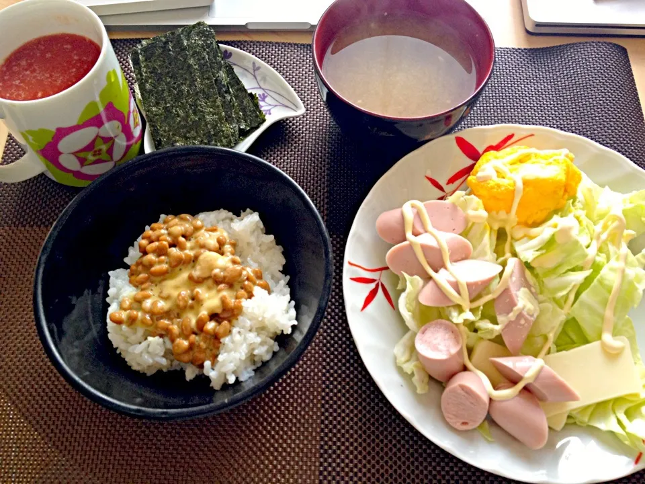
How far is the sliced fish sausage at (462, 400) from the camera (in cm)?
33.9
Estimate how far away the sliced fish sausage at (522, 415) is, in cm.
33.7
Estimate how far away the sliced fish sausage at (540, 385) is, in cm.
34.1
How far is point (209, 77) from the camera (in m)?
0.43
